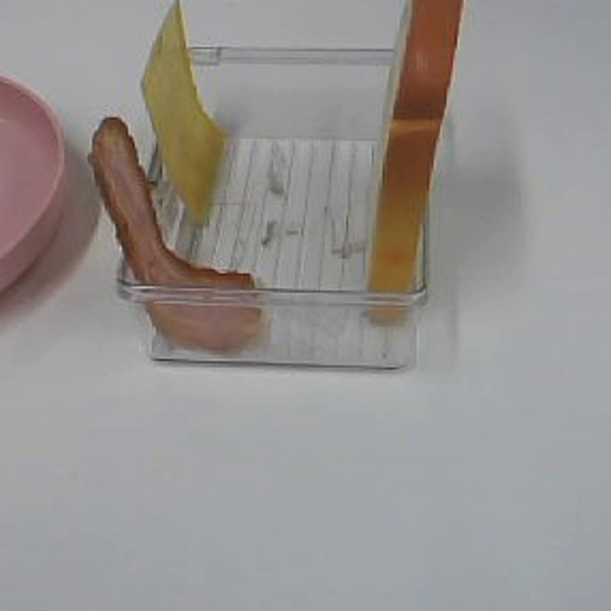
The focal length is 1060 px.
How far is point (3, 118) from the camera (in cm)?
58.6
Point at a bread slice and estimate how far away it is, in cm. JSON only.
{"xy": [426, 48], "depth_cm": 41.8}
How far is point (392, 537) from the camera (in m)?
0.418
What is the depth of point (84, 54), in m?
0.654
